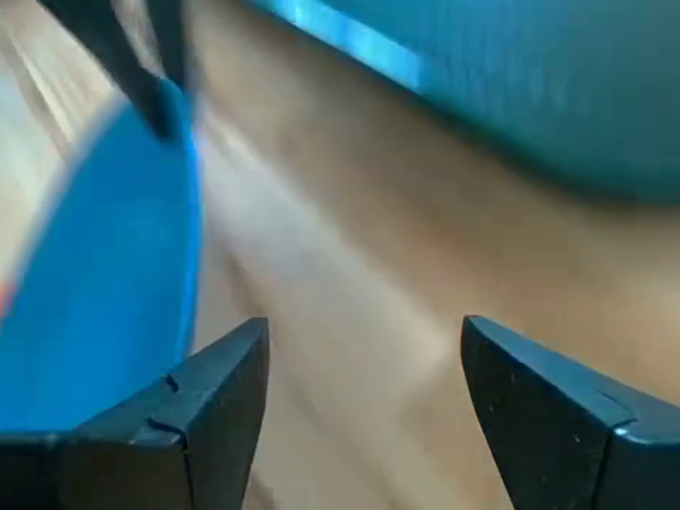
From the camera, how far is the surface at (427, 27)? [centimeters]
23.6 centimeters

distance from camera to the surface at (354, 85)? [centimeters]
23.9 centimeters

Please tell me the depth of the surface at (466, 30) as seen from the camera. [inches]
8.9 inches

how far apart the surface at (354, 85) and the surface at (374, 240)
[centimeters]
9.2 centimeters

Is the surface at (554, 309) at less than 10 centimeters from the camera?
no

